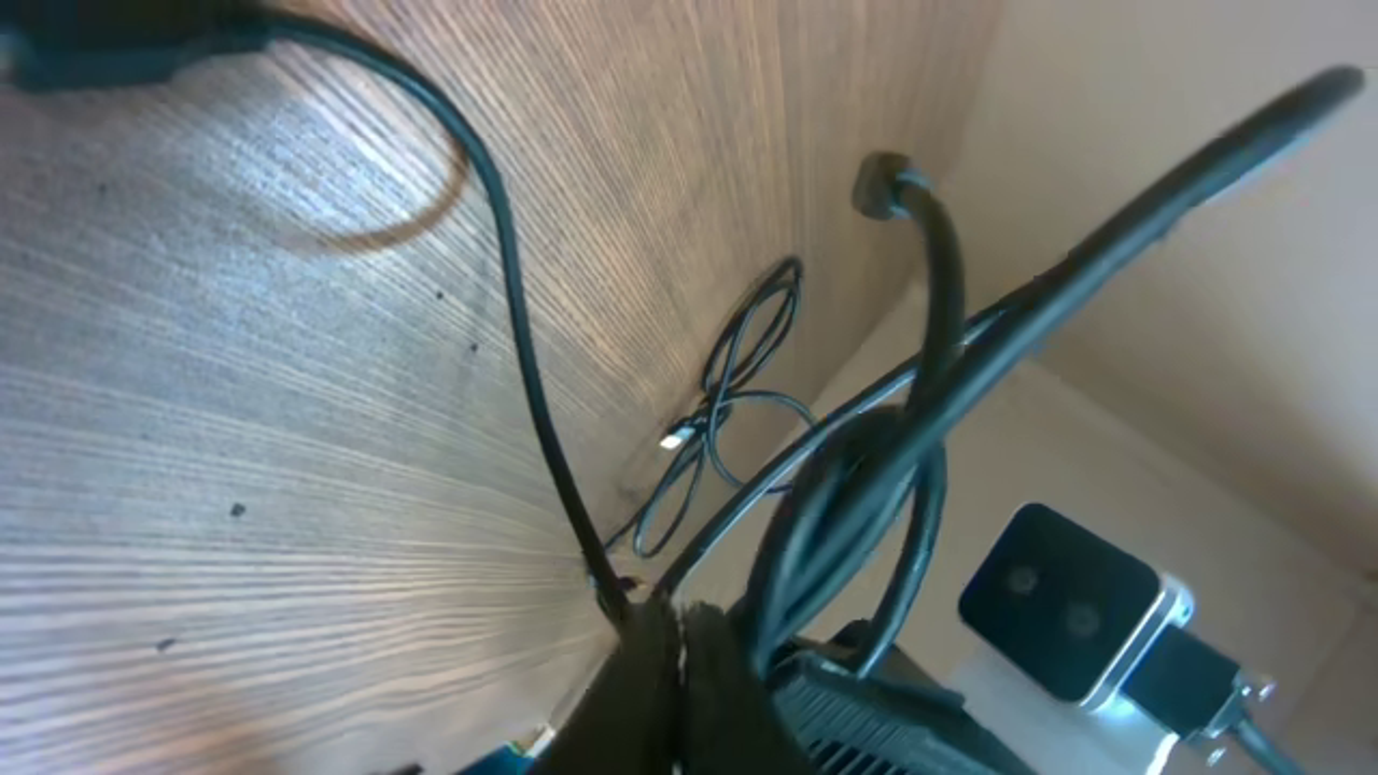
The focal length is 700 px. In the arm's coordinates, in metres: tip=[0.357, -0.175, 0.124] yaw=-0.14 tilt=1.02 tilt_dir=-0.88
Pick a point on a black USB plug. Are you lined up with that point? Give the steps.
Black USB plug: pixel (89, 44)
Where the gripper would land, going straight down: (154, 163)
Gap right in the picture ≈ 0.005 m (measured parallel to the ground, though from here the point appears left of the landing spot)
Gap up in the picture ≈ 0.024 m
Picture right, in the arm's axes = (cos(yaw), sin(yaw)) = (cos(-0.14), sin(-0.14)) = (0.990, -0.140)
Picture up, in the arm's axes = (-sin(yaw), cos(yaw)) = (0.140, 0.990)
Move = gap right × picture right + gap up × picture up = 0.005 × (0.990, -0.140) + 0.024 × (0.140, 0.990) = (0.008, 0.023) m
Target = tip + move = (0.357, -0.175) + (0.008, 0.023) = (0.365, -0.152) m
Distance to move = √(0.008² + 0.023²) = 0.024 m
Lined up (within 0.02 m)? 0.024 ≥ 0.02, so no
